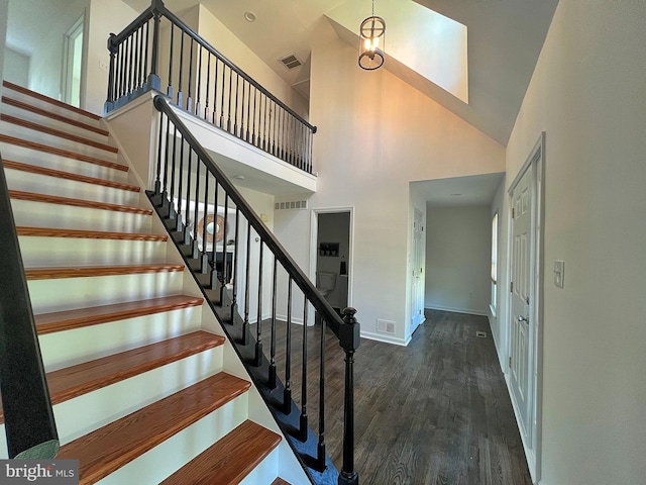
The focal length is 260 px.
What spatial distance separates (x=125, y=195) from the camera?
2.10 meters

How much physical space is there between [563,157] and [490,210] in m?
4.82

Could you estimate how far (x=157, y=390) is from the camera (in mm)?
1223

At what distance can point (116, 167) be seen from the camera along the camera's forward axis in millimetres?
2236

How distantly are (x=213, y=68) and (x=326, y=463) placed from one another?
4.78 meters

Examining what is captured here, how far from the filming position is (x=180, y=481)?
1.04 m

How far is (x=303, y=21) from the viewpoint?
4102mm

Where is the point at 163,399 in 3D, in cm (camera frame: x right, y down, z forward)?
(-75, 73, 123)

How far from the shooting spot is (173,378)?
50.3 inches

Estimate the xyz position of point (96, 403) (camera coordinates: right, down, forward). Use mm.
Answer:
(-875, 622, 1020)

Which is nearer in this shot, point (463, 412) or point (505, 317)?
point (463, 412)

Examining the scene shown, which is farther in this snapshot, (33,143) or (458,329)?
(458,329)

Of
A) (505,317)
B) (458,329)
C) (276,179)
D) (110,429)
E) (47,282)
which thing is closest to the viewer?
(110,429)

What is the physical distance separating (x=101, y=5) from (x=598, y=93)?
5.67 meters

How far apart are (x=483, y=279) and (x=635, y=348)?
5.44 meters

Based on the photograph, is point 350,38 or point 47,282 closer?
point 47,282

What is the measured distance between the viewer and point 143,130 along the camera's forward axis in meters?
2.23

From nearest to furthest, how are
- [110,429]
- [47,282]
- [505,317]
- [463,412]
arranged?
1. [110,429]
2. [47,282]
3. [463,412]
4. [505,317]

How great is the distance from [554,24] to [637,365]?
1.65 m

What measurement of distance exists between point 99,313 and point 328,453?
1.55 metres

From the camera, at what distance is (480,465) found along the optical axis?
5.38 feet

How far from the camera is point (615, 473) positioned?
76 centimetres

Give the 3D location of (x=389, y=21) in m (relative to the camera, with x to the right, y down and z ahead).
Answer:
(0.83, -2.78, 3.33)
